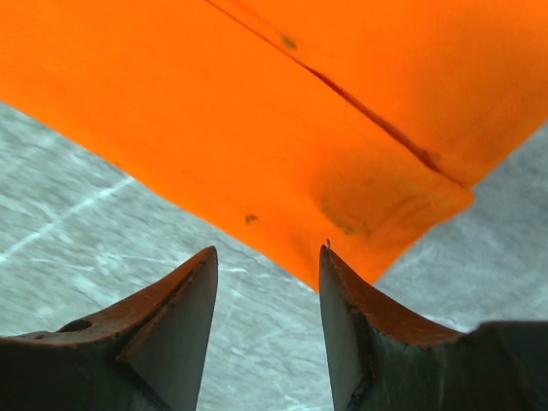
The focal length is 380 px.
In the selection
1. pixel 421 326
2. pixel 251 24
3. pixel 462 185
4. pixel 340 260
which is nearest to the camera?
pixel 421 326

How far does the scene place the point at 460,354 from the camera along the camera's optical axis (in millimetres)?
38

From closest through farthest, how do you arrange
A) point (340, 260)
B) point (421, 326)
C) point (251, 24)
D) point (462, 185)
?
point (421, 326) < point (340, 260) < point (251, 24) < point (462, 185)

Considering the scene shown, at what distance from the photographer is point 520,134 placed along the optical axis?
0.166m

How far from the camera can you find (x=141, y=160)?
0.203 meters

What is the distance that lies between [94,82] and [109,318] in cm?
14.2

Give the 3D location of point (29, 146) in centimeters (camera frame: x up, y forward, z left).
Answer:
(3.3, 21.5, 13.7)

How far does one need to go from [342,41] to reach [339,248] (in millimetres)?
106

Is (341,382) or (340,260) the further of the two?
(340,260)

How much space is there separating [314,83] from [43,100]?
0.136 m

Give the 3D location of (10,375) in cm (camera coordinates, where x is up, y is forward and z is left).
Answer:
(-1.9, 4.2, 2.9)

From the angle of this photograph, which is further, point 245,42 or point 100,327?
point 245,42

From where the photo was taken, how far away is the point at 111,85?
18.4 cm

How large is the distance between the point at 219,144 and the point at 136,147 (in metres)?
0.045

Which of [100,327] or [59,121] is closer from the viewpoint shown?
[100,327]

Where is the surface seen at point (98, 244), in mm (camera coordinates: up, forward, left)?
(-26, 248, 113)

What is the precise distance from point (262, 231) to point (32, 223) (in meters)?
0.152

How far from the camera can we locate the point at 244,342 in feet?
0.911

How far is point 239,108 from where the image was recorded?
7.13 inches

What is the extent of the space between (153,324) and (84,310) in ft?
0.803

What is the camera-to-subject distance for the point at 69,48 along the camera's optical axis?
0.582 ft

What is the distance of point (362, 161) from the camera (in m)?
0.184

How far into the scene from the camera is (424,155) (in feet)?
0.575
